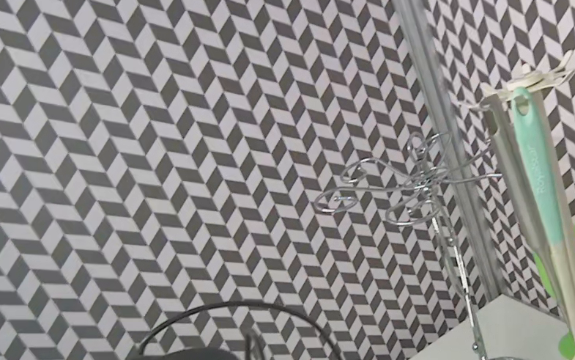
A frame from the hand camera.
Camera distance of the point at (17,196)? That's 26.3 inches.
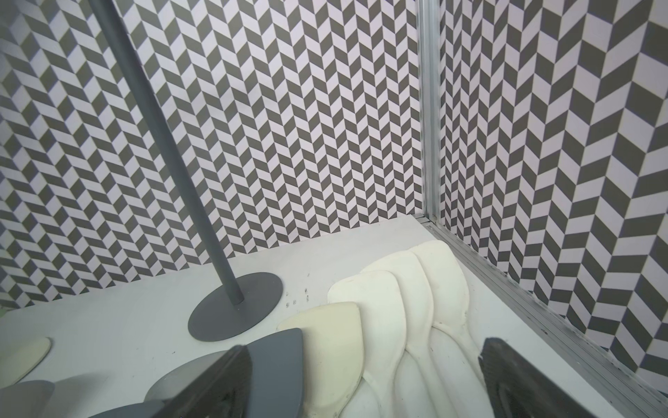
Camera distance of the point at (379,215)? That's 25.1 inches.
